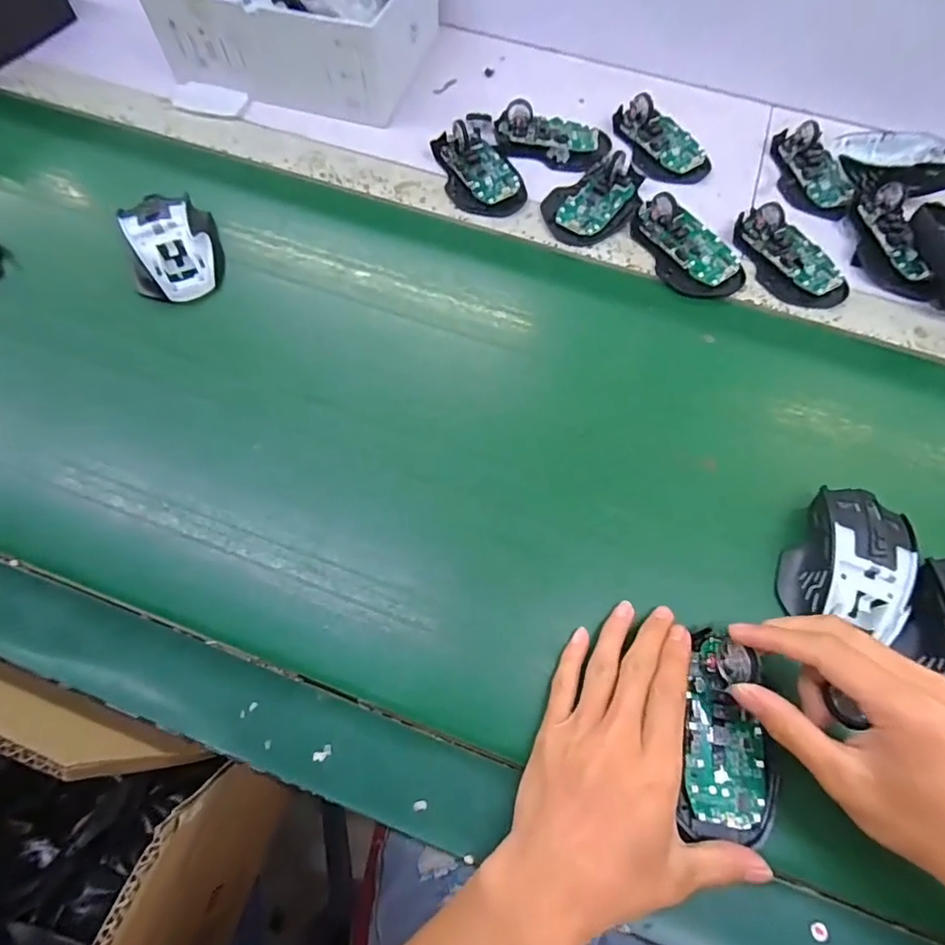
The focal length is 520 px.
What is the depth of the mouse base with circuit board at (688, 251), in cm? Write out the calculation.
Edge pixels: (637, 208), (733, 293)
Actual size ≈ 11.4 cm
Size in pixels = sqrt((733 - 637)^2 + (293 - 208)^2) = 128 px
Distance from the camera = focal length * actual size / size in pixels = 520 * 11.4 / 128 = 46.3 cm
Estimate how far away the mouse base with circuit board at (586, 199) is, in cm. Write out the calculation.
Edge pixels: (550, 232), (642, 175)
Actual size ≈ 10.1 cm
Size in pixels = sqrt((642 - 550)^2 + (232 - 175)^2) = 108 px
Distance from the camera = focal length * actual size / size in pixels = 520 * 10.1 / 108 = 48.6 cm
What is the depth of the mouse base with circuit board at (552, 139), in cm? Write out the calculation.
Edge pixels: (496, 119), (600, 160)
Actual size ≈ 11.1 cm
Size in pixels = sqrt((600 - 496)^2 + (160 - 119)^2) = 112 px
Distance from the camera = focal length * actual size / size in pixels = 520 * 11.1 / 112 = 51.5 cm
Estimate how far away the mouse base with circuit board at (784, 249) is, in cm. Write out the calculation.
Edge pixels: (740, 213), (829, 308)
Actual size ≈ 11.6 cm
Size in pixels = sqrt((829 - 740)^2 + (308 - 213)^2) = 130 px
Distance from the camera = focal length * actual size / size in pixels = 520 * 11.6 / 130 = 46.4 cm
